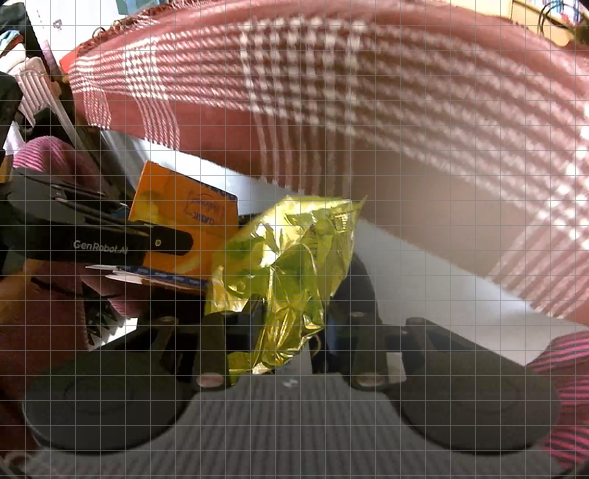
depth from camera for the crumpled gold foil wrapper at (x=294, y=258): 136 mm.
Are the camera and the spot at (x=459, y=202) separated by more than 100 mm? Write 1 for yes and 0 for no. 1
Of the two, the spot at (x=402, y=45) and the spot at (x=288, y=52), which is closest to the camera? The spot at (x=402, y=45).
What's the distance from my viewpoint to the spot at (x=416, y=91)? 113 mm.
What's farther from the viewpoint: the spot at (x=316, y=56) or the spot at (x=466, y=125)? The spot at (x=316, y=56).
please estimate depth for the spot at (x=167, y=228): 178 mm.
